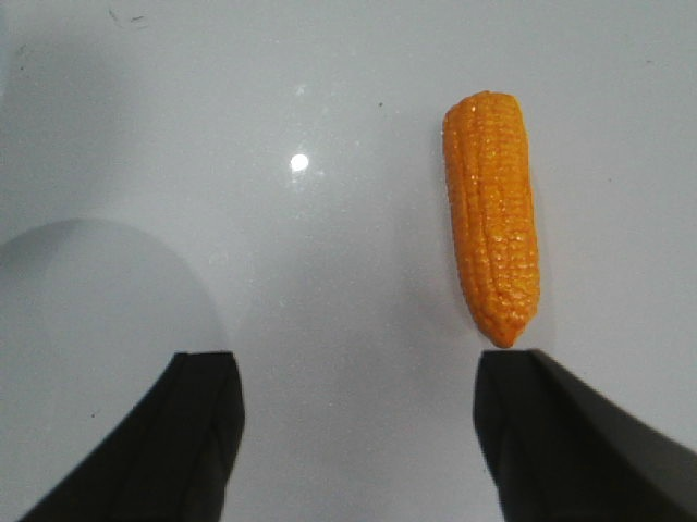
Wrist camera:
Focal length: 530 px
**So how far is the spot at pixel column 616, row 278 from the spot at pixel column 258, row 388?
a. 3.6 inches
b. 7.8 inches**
b.

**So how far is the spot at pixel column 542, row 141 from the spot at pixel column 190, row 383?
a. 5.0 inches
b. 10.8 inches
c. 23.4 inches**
b.

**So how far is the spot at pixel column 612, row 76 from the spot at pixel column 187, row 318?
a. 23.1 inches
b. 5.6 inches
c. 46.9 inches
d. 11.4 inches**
d.

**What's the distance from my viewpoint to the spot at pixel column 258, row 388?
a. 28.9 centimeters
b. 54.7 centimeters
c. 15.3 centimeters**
a.

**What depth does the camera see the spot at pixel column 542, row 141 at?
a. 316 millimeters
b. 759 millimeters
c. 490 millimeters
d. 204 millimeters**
a.

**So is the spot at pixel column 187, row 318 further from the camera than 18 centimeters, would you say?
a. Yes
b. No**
a.

